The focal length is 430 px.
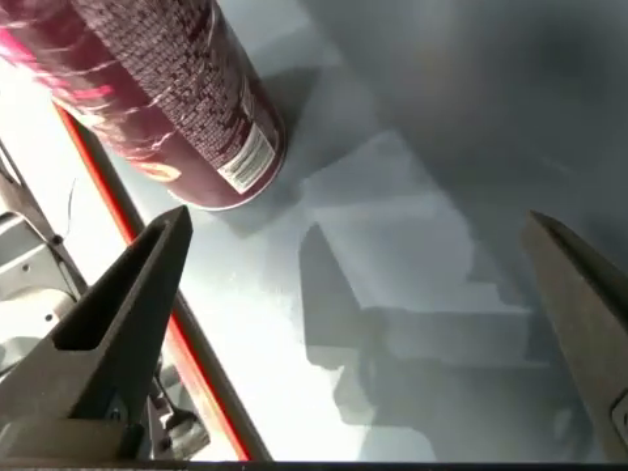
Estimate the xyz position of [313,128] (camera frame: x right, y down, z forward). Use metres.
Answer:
(0.000, -0.057, 0.229)

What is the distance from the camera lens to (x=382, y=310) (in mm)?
204

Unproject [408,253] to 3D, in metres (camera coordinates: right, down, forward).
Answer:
(0.046, 0.009, 0.207)

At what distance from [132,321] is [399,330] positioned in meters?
0.14

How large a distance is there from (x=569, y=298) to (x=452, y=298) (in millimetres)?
105

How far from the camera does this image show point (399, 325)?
0.20 m

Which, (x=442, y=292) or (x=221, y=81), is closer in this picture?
(x=221, y=81)

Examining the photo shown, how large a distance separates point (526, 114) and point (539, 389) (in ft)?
0.43

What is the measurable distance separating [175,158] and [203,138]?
1.4 cm

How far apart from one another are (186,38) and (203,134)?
0.04 metres

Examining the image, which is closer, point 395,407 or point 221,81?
point 221,81

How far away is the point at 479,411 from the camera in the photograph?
18.8cm

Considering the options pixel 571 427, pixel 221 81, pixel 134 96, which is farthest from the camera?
pixel 571 427

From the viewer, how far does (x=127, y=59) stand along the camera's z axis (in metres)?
0.12

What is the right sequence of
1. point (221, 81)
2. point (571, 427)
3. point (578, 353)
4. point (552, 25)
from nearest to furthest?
1. point (578, 353)
2. point (221, 81)
3. point (571, 427)
4. point (552, 25)

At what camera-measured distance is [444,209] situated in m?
0.21

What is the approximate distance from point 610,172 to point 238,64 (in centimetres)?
17.8

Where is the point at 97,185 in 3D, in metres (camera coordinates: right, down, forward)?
(-0.119, -0.028, 0.237)

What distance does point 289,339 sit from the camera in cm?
20.9

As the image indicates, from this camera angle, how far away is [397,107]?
0.732 ft

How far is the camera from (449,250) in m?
0.20

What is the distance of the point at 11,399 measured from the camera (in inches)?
2.67

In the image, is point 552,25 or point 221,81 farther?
point 552,25
